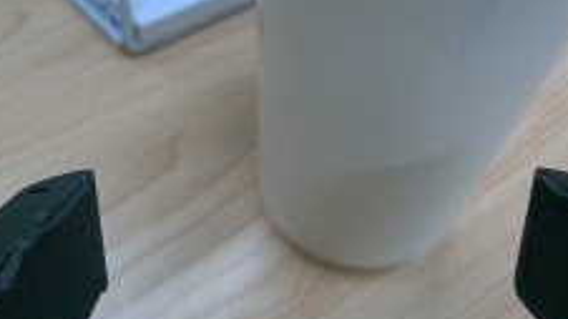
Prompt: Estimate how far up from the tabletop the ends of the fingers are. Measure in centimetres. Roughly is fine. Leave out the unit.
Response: 5

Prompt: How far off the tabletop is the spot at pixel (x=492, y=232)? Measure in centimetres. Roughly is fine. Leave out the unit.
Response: 0

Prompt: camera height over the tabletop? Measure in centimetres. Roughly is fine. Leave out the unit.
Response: 15

